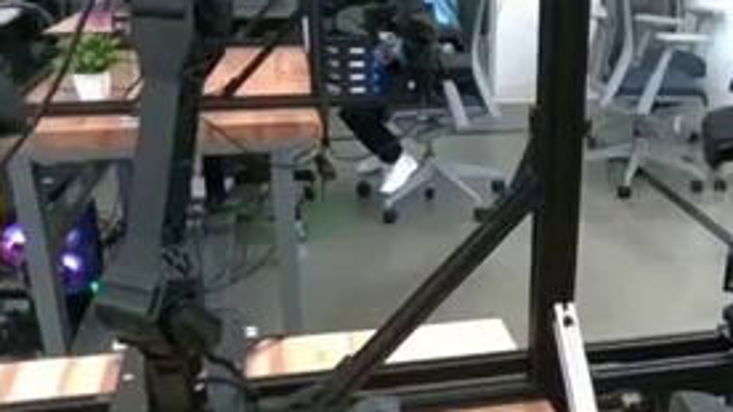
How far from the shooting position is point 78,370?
3.078ft

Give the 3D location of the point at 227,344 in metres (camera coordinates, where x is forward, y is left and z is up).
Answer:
(0.838, 0.131, -0.134)

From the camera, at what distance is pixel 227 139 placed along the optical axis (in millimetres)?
2005

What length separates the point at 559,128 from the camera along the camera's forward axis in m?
0.758

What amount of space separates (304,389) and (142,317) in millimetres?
193

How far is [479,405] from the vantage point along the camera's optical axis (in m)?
0.845

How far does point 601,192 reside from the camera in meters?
4.021

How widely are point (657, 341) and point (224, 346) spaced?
460 millimetres

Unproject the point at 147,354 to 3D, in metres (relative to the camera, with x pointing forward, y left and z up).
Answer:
(0.792, 0.195, -0.135)

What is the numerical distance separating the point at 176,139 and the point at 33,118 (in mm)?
228

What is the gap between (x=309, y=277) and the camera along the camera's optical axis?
10.355 feet

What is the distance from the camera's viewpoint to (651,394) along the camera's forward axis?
864 mm

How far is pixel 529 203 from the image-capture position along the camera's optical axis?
786 millimetres

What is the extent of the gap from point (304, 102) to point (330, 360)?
1289 mm

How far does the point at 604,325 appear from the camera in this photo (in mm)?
2758

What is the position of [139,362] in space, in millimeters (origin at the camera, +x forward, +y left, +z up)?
(898, 229, -162)

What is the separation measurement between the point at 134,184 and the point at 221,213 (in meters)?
2.312
